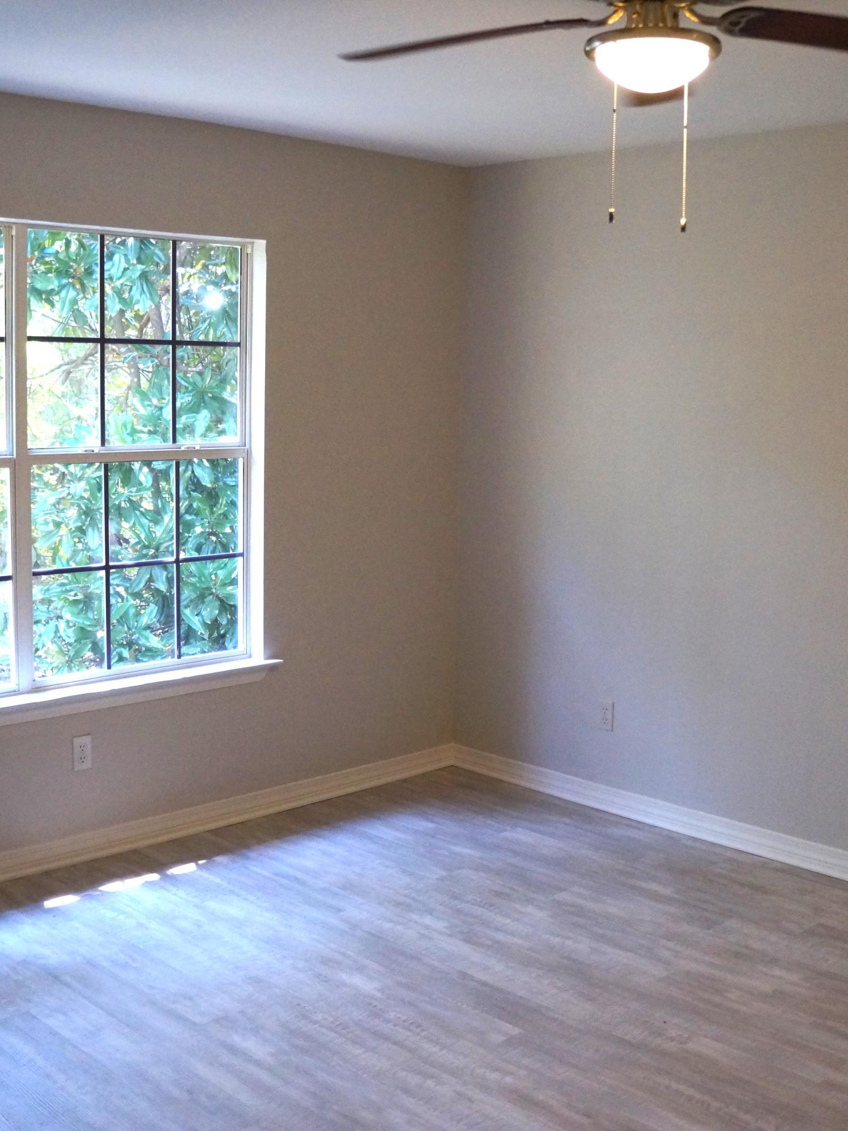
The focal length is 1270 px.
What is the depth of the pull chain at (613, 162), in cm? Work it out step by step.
Endpoints: (614, 83), (611, 222)
Actual size ≈ 25.1 cm
Size in pixels = √((614 − 611)² + (222 − 83)²) = 139 px
Distance = focal length × actual size ÷ size in pixels = 1270 × 25.1 ÷ 139 = 229.3 cm
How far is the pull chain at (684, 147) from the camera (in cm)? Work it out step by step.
Endpoints: (686, 82), (683, 232)
Actual size ≈ 28.5 cm
Size in pixels = √((686 − 683)² + (232 − 82)²) = 150 px
Distance = focal length × actual size ÷ size in pixels = 1270 × 28.5 ÷ 150 = 241.3 cm
